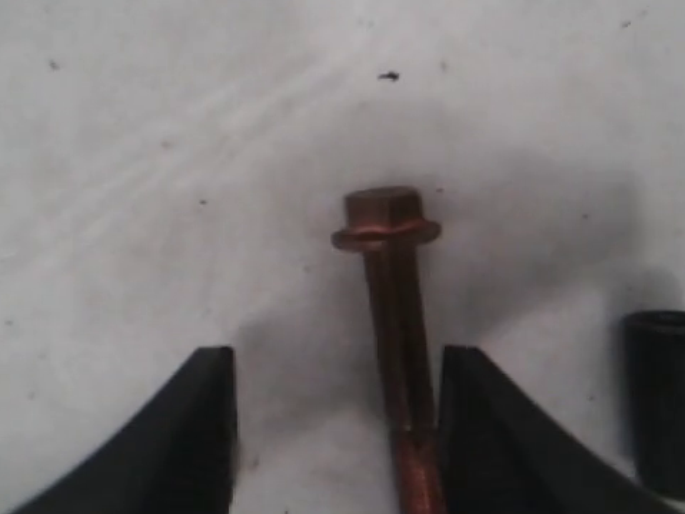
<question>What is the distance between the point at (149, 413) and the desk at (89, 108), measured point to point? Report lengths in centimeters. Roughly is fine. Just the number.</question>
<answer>6</answer>
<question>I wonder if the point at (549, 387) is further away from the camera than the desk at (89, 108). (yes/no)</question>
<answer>Yes</answer>
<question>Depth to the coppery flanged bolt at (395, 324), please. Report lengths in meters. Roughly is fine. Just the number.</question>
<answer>0.13</answer>
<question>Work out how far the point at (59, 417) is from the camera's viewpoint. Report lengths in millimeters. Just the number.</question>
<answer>136</answer>
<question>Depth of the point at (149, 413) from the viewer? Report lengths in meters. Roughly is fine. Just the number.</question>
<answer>0.09</answer>
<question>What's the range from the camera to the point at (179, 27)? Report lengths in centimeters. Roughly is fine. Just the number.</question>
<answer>13</answer>
